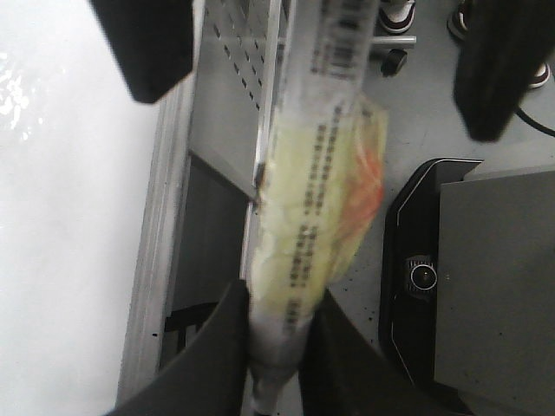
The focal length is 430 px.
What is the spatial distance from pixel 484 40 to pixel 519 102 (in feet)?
0.036

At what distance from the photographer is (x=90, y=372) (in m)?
0.218

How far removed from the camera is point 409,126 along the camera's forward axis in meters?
1.063

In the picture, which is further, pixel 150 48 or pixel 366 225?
pixel 366 225

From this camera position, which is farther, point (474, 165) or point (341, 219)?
point (474, 165)

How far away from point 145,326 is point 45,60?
147 millimetres

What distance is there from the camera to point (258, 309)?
0.305ft

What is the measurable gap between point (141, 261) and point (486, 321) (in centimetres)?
57.5

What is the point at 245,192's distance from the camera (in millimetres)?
561

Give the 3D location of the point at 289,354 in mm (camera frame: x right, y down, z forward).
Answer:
(2, 36, 96)

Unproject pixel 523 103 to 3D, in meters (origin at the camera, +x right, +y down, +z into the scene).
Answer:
(0.592, -0.210, 1.043)

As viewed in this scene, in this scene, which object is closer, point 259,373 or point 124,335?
point 259,373

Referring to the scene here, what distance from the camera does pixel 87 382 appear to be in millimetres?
217

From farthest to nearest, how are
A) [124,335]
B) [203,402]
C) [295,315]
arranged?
[124,335]
[295,315]
[203,402]

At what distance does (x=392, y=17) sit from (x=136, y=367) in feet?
3.416

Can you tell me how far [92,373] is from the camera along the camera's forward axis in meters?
0.219

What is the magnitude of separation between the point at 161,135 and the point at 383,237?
2.759 ft

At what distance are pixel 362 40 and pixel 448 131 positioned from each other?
41.62 inches

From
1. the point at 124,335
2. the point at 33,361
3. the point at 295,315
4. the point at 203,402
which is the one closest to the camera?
the point at 203,402

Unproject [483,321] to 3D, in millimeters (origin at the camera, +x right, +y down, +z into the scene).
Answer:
(307, 197, 646)

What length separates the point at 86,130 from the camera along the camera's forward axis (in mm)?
225

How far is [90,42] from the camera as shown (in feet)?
0.753

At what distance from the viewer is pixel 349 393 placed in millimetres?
67
